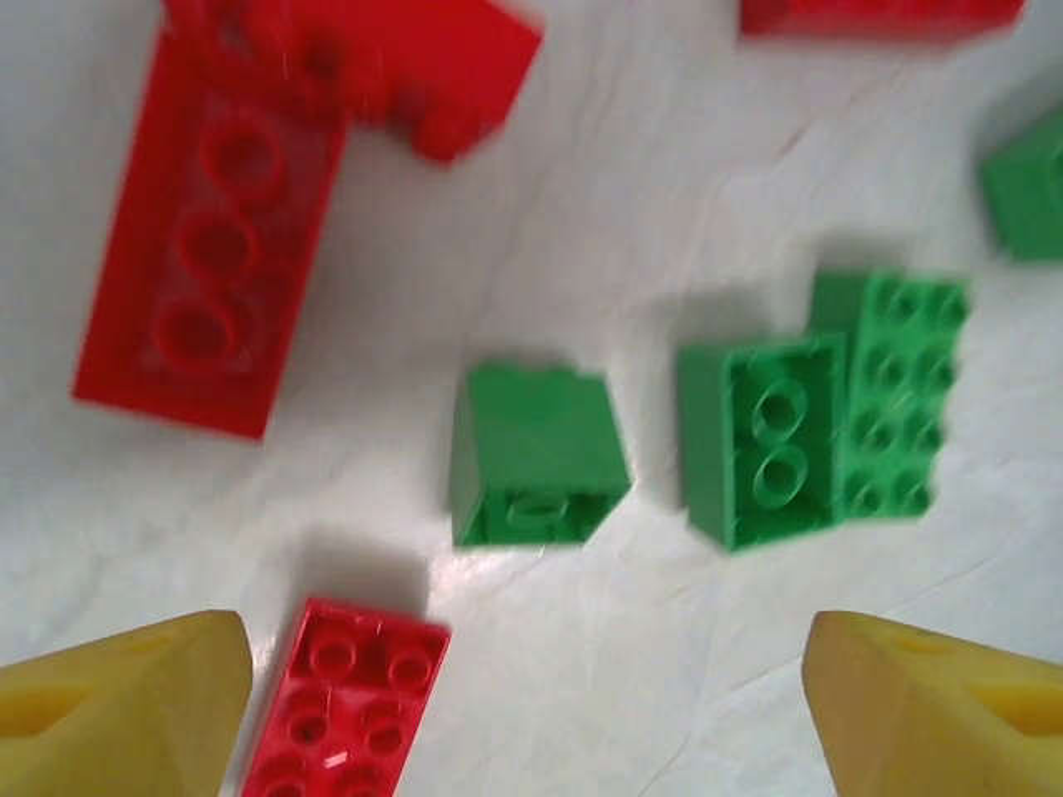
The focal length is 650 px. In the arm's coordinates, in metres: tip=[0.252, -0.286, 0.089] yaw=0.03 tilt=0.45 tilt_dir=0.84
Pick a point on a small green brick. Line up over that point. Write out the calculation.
Small green brick: pixel (535, 452)
Going straight down, the gripper lands at: (445, 527)
Offset right in the picture ≈ 0.015 m
Offset up in the picture ≈ 0.020 m
Picture right, in the arm's axes = (cos(yaw), sin(yaw)) = (cos(0.03), sin(0.03)) = (1.000, 0.030)
Picture up, in the arm's axes = (-sin(yaw), cos(yaw)) = (-0.030, 1.000)
Move = offset right × picture right + offset up × picture up = 0.015 × (1.000, 0.030) + 0.020 × (-0.030, 1.000) = (0.014, 0.020) m
Goal = tip + move = (0.252, -0.286) + (0.014, 0.020) = (0.266, -0.266) m
Length of the move = √(0.014² + 0.020²) = 0.024 m
Lined up before the move (within 0.02 m)? 0.024 ≥ 0.02, so no
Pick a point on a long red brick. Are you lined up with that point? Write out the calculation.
Long red brick: pixel (216, 266)
Going straight down, the gripper lands at: (445, 527)
Offset right in the picture ≈ -0.042 m
Offset up in the picture ≈ 0.056 m
Picture right, in the arm's axes = (cos(yaw), sin(yaw)) = (cos(0.03), sin(0.03)) = (1.000, 0.030)
Picture up, in the arm's axes = (-sin(yaw), cos(yaw)) = (-0.030, 1.000)
Move = offset right × picture right + offset up × picture up = -0.042 × (1.000, 0.030) + 0.056 × (-0.030, 1.000) = (-0.044, 0.055) m
Goal = tip + move = (0.252, -0.286) + (-0.044, 0.055) = (0.208, -0.231) m
Length of the move = √((-0.044)² + 0.055²) = 0.070 m
Lined up (within 0.02 m)? 0.070 ≥ 0.02, so no
